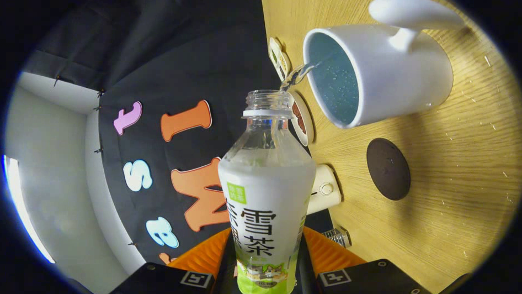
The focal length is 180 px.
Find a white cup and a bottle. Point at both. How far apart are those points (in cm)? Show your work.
White cup: pixel (383, 79), depth: about 6.5 cm
Bottle: pixel (268, 166), depth: about 8.8 cm
Gap in the image plane: about 7.1 cm
Depth gap = 8.8 - 6.5 = 2.3 cm
Total distance = sqrt(gap in the image plane^2 + depth gap^2) = sqrt(7.1^2 + 2.3^2) = 7.5 cm
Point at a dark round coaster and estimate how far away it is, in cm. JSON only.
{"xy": [388, 167], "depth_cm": 19.4}
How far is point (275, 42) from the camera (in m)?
0.49
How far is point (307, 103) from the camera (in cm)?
48.3
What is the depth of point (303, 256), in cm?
9.7
